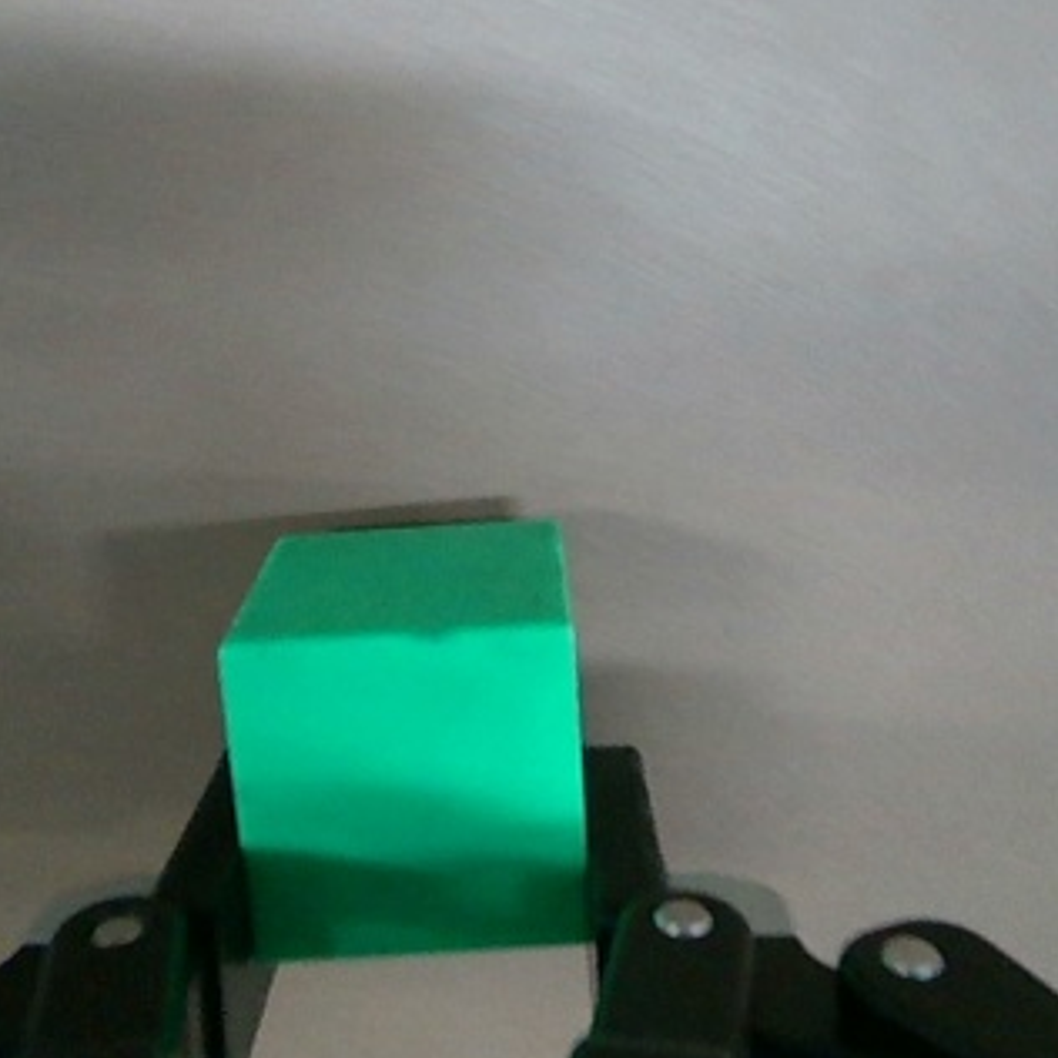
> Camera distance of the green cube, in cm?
It's about 12.5 cm away.
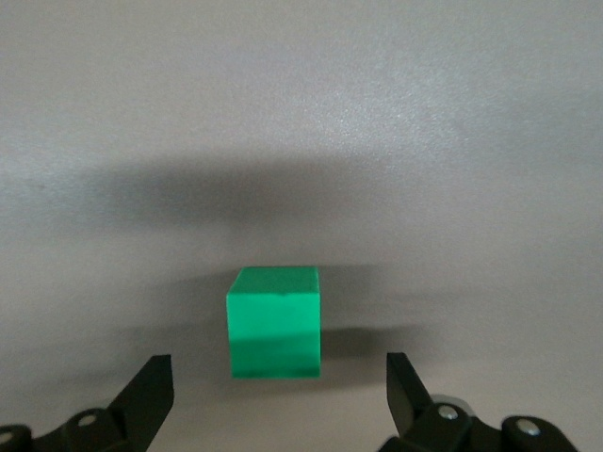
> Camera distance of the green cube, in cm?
It's about 13.8 cm away.
